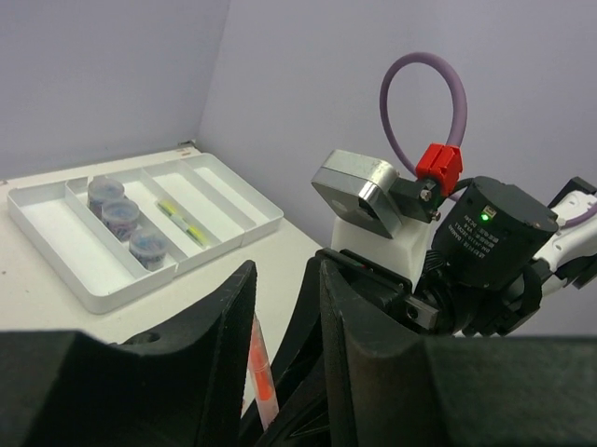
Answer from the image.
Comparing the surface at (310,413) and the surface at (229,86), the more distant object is the surface at (229,86).
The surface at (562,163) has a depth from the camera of 60 cm.
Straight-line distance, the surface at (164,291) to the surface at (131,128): 45 cm.
